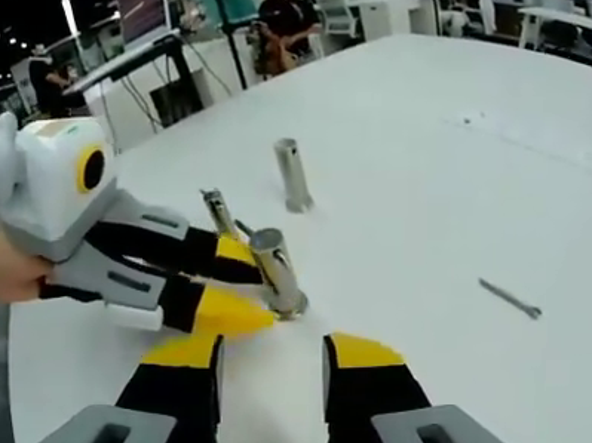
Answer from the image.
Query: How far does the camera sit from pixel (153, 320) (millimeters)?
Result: 151 mm.
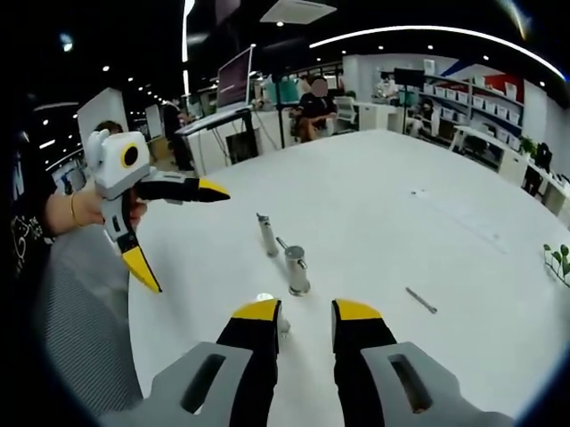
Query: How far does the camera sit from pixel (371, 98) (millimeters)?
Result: 4127 mm.
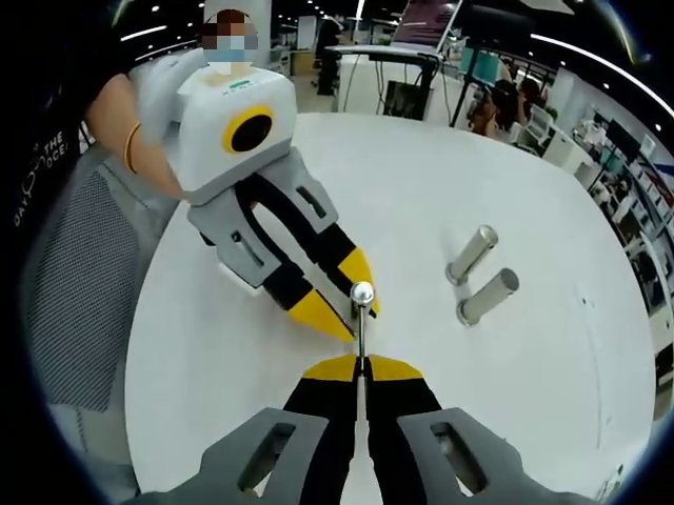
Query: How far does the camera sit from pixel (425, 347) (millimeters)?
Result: 164 mm.
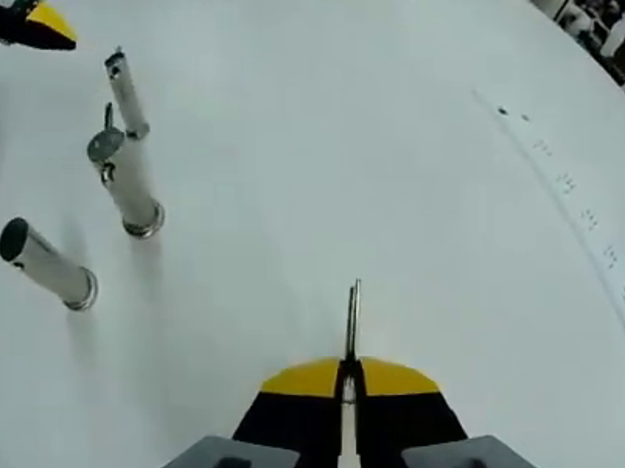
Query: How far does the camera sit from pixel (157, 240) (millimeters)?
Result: 168 mm.
